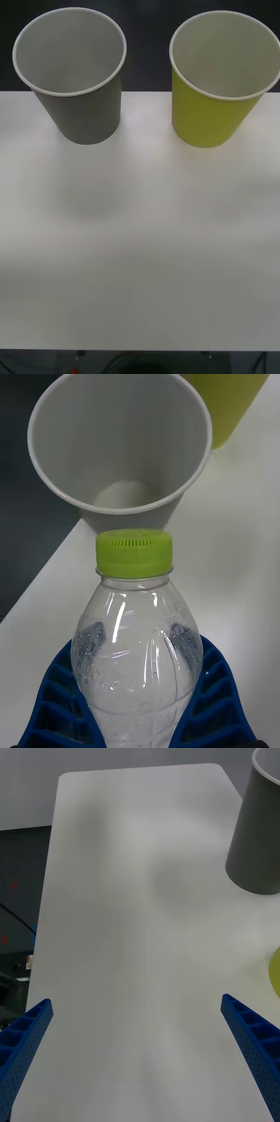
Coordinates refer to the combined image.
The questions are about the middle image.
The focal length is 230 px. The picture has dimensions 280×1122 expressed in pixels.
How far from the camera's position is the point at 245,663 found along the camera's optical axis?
1.355 ft

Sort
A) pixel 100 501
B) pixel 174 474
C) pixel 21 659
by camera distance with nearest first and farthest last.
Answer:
pixel 174 474 → pixel 21 659 → pixel 100 501

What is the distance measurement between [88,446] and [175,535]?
0.748 feet

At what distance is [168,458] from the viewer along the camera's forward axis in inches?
15.12

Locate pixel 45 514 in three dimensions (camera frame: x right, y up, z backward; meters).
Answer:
(-0.187, 0.096, -0.455)

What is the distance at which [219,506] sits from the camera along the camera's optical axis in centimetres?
48.7

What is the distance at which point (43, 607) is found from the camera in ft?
1.427

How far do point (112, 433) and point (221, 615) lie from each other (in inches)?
14.81

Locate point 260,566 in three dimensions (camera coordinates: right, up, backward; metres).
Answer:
(0.243, -0.008, -0.457)

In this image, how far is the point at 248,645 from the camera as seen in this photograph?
42.1cm

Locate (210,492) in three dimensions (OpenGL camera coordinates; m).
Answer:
(0.154, 0.150, -0.495)

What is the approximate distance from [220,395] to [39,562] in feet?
1.427

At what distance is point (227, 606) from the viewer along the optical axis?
17.22 inches

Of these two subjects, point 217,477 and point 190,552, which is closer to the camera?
point 190,552

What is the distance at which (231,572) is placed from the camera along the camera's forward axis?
0.454 metres

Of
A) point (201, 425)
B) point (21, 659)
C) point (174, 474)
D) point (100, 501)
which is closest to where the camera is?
point (201, 425)

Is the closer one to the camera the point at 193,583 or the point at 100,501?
the point at 193,583

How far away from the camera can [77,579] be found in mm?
448

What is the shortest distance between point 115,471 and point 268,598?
1.290 feet

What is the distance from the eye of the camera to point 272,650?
0.419 metres

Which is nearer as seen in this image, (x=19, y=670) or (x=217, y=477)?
(x=19, y=670)

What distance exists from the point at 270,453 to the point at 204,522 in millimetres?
237

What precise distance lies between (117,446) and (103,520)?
207 millimetres
